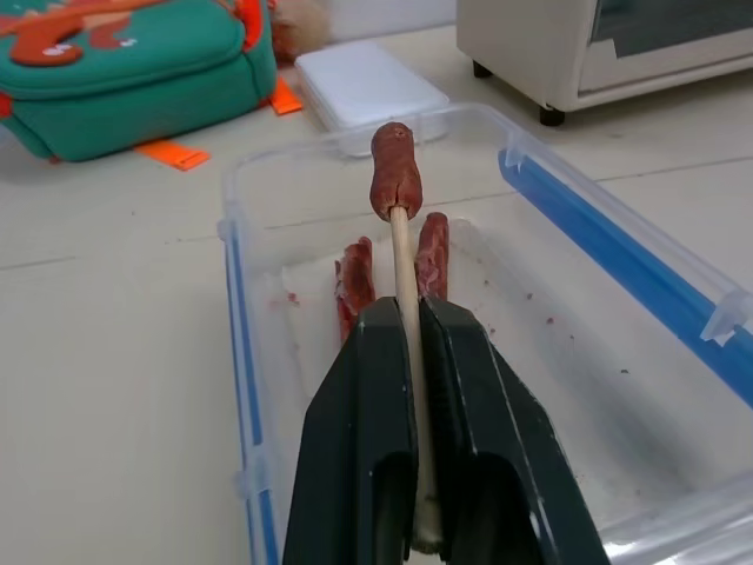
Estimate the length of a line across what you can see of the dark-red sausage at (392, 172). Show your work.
True size ~ 1.3 cm
Opposite edges: (373, 172), (419, 172)
Size in the image = 419 - 373 = 46 px
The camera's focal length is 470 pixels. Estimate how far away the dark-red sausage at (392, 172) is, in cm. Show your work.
Distance from the camera = focal length * true size / size in the image = 470 * 1.3 / 46 = 13.3 cm
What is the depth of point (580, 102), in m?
0.290
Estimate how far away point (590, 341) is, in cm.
18.9
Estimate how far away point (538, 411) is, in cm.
6.5
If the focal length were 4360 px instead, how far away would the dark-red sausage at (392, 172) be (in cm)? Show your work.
Distance from the camera = focal length * true size / size in the image = 4360 * 1.3 / 46 = 123.2 cm
